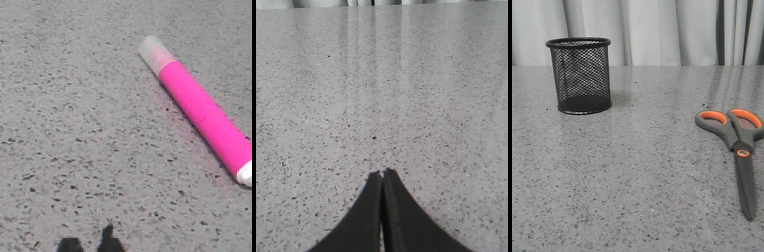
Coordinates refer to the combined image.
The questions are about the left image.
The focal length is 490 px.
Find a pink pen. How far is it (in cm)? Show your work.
Pixel: (202, 111)
Edge pixels: (190, 121), (214, 101)
Span in pixels = sqrt((214 - 190)^2 + (121 - 101)^2) = 31 px
Real span: about 1.6 cm
Distance = focal length * real span / span in pixels = 490 * 1.6 / 31 = 25.3 cm
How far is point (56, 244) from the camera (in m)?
0.178
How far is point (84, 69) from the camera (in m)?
0.294
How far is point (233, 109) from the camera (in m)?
0.294
